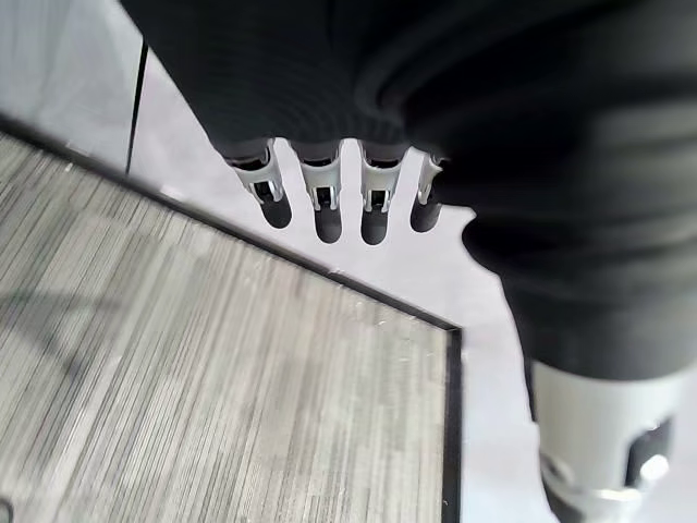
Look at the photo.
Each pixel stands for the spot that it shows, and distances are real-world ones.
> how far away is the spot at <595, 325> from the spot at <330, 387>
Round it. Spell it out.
sixty-four centimetres
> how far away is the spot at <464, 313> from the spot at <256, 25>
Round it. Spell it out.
ninety centimetres
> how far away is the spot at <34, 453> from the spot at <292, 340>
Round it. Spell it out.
thirty-seven centimetres
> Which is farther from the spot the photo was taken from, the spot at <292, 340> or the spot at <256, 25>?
the spot at <292, 340>
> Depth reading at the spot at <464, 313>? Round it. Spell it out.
ninety centimetres
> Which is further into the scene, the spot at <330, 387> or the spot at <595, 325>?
the spot at <330, 387>
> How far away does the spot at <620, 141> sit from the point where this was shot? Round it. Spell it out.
five centimetres
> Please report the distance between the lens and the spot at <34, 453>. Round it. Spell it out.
forty-two centimetres
